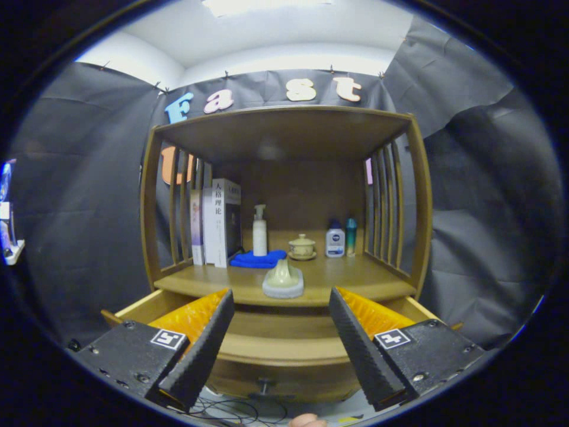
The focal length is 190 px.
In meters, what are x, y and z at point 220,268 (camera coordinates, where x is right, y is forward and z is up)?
(-0.169, 0.468, -0.167)

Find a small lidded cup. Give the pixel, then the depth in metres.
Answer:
(303, 247), 0.539 metres

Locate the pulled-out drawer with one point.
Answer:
(280, 338)

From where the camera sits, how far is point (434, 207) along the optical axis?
74.4 centimetres

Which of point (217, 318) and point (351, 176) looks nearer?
point (217, 318)

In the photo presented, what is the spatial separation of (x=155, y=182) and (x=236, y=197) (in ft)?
0.91

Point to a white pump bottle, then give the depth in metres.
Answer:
(259, 229), 0.586 metres

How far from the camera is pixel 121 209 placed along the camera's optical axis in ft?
2.58

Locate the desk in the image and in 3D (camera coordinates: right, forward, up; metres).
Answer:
(362,279), at (0.166, 0.361, -0.160)

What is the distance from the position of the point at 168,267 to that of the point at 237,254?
9.05 inches

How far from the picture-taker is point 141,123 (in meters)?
0.90

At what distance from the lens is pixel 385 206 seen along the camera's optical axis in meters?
0.44

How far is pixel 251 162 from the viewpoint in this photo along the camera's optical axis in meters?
0.62

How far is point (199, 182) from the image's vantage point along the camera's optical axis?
1.731 ft

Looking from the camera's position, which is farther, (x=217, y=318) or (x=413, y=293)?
(x=413, y=293)

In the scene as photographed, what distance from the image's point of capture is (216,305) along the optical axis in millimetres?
109

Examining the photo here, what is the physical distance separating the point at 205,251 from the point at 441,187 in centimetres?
104.8

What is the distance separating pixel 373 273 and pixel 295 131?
0.41m

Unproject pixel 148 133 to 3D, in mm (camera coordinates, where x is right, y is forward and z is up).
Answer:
(-997, 1002, 681)

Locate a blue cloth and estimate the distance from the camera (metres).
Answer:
(257, 259), 0.496 metres

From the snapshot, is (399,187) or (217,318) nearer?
(217,318)

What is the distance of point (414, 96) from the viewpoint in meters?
0.65
